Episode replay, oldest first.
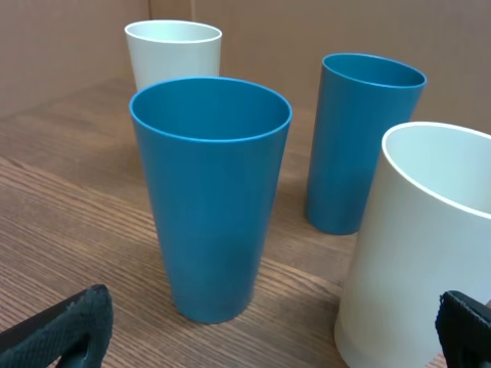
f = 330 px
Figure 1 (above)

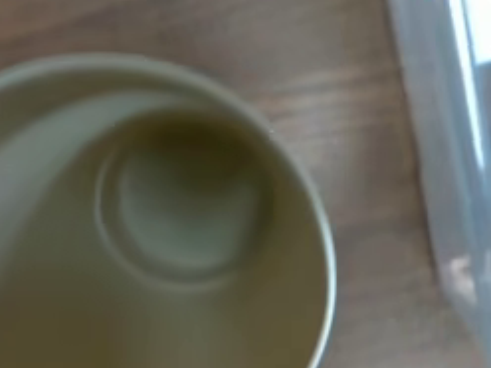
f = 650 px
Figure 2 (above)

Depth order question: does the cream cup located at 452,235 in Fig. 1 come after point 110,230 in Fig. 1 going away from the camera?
nope
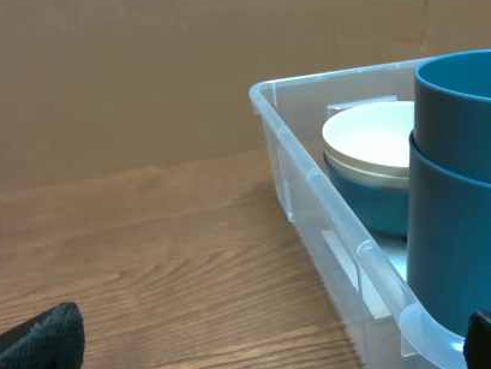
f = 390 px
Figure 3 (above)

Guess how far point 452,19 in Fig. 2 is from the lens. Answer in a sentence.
In camera coordinates, point 452,19 in Fig. 2 has a depth of 16.0 centimeters.
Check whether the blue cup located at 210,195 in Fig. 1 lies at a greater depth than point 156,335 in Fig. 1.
nope
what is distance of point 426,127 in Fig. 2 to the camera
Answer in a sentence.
From the lens, point 426,127 in Fig. 2 is about 29.5 centimeters away.
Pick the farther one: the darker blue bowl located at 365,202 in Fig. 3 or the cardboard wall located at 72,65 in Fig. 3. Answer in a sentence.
For the darker blue bowl located at 365,202 in Fig. 3 versus the cardboard wall located at 72,65 in Fig. 3, the deeper object is the cardboard wall.
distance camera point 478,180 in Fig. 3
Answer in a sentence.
Looking through the camera, point 478,180 in Fig. 3 is about 14.6 centimeters away.
